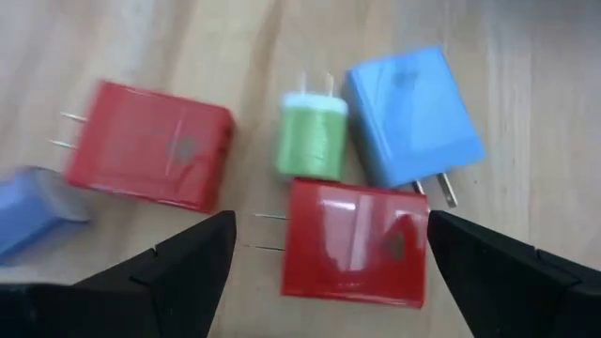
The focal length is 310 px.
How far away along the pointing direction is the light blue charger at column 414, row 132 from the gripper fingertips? Roughly 2.3 centimeters ahead of the tips.
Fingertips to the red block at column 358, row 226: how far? approx 1.1 centimeters
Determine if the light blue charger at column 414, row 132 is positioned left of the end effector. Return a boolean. False
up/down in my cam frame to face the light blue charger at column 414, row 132 Up, in the image.
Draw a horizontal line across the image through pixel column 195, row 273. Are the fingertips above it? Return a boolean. True.
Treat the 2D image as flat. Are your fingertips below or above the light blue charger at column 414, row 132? In the 2D image, the fingertips are below the light blue charger at column 414, row 132.
